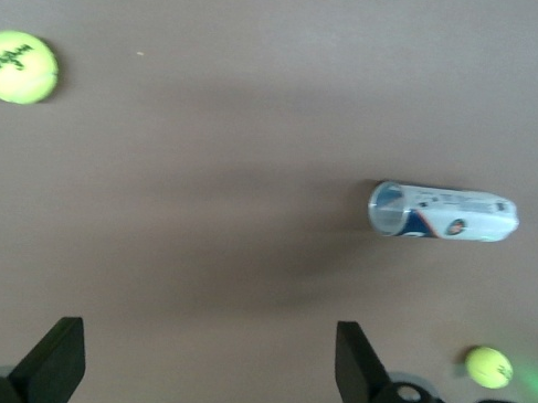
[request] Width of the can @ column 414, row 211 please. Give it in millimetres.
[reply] I'd estimate 69 millimetres.
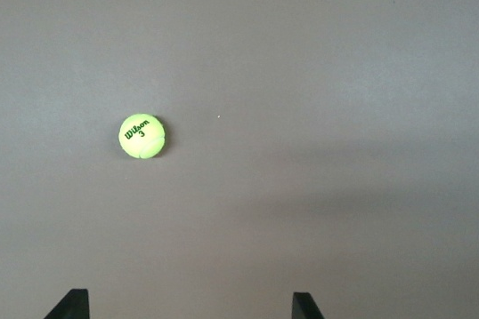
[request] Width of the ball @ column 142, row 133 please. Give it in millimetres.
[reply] I'd estimate 67 millimetres.
